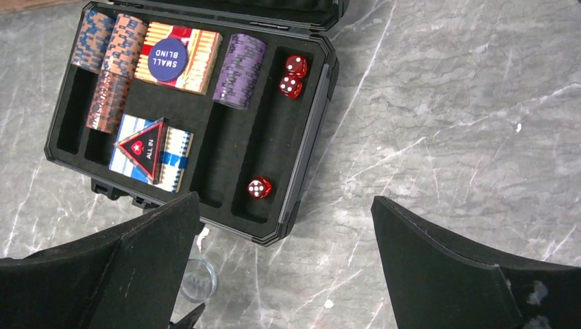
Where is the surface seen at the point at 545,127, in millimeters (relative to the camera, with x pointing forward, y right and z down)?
(272, 231, -33)

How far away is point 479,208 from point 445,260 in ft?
0.837

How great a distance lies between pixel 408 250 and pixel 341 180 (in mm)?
228

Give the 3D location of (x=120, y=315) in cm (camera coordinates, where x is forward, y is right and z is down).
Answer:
(8.4, -5.0, 4.4)

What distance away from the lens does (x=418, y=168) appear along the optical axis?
30.4 centimetres

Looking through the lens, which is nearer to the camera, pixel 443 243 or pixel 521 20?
pixel 443 243

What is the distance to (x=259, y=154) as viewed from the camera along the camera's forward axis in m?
0.314

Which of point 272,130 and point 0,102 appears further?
point 0,102

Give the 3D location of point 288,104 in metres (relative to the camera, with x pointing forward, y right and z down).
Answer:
(0.310, -0.007, -0.061)

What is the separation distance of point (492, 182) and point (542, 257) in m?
0.080

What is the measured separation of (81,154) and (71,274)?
1.182 feet

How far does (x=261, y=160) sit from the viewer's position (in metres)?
0.315

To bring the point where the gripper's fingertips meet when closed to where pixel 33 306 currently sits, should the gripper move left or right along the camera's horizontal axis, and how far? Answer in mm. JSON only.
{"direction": "left", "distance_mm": 45}

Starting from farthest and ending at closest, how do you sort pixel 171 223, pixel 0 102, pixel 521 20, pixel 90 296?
pixel 0 102, pixel 521 20, pixel 171 223, pixel 90 296

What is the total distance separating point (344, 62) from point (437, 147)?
13.3cm

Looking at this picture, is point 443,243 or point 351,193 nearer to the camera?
point 443,243

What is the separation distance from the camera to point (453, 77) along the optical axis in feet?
0.967

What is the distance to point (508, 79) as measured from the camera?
0.920 feet

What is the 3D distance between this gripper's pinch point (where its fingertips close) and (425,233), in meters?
0.073

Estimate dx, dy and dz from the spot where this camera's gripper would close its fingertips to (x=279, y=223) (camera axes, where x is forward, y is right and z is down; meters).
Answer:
(0.132, -0.009, 0.039)

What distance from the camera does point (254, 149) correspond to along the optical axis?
308 mm

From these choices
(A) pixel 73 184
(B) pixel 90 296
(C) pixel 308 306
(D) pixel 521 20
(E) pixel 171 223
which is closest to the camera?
(B) pixel 90 296

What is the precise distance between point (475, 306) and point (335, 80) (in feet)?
0.914

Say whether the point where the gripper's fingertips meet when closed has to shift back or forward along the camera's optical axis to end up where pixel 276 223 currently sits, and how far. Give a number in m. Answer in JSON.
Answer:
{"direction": "forward", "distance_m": 0.134}

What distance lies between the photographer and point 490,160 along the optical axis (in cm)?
28.5

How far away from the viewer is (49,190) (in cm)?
46.6

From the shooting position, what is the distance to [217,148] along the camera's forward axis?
0.328 m
